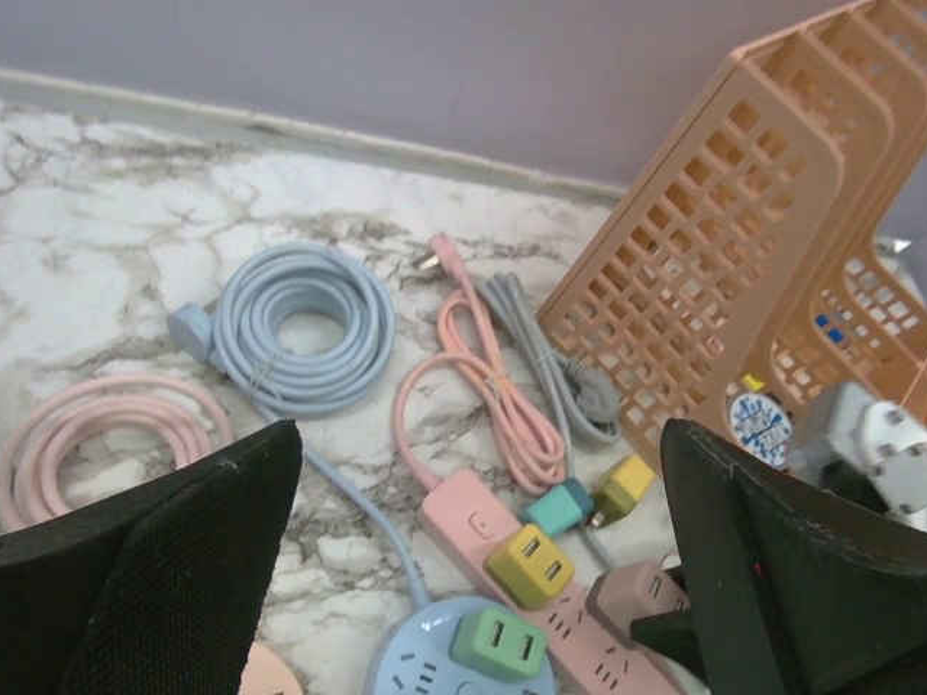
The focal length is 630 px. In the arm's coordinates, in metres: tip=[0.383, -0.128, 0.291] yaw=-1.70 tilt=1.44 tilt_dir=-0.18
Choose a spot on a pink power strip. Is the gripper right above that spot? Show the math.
Pink power strip: pixel (468, 521)
Where the gripper would land: (321, 617)
Error right in the picture ≈ 0.080 m
Error up in the picture ≈ 0.058 m
Picture right, in the arm's axes = (cos(yaw), sin(yaw)) = (cos(-1.70), sin(-1.70)) = (-0.129, -0.992)
Picture up, in the arm's axes = (-sin(yaw), cos(yaw)) = (0.992, -0.129)
Move = error right × picture right + error up × picture up = 0.080 × (-0.129, -0.992) + 0.058 × (0.992, -0.129) = (0.047, -0.087) m
Target = tip + move = (0.383, -0.128) + (0.047, -0.087) = (0.430, -0.215) m
Distance to move = √(0.047² + (-0.087)²) = 0.099 m
Lined up (within 0.02 m)? 0.099 ≥ 0.02, so no
